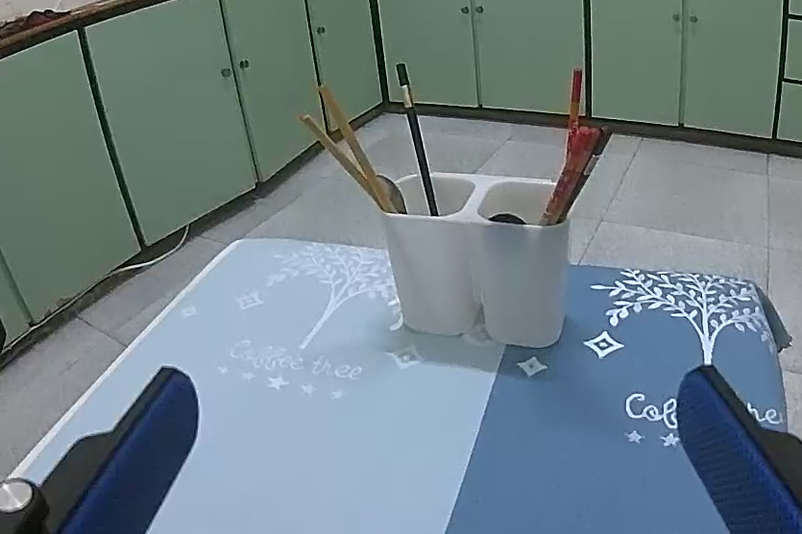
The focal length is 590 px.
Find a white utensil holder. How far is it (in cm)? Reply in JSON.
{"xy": [460, 265], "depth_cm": 46.9}
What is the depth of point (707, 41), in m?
1.875
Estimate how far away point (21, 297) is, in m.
1.270
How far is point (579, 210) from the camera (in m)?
1.715
